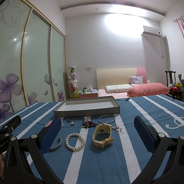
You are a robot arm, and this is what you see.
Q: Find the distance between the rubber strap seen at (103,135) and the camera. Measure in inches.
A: 9.9 inches
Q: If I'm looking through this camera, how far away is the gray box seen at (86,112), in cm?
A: 38.9 centimeters
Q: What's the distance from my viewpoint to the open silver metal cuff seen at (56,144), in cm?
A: 21.6 centimeters
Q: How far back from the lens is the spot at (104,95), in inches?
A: 72.0 inches
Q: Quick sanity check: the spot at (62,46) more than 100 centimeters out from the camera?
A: yes
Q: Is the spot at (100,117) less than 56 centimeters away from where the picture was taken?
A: yes
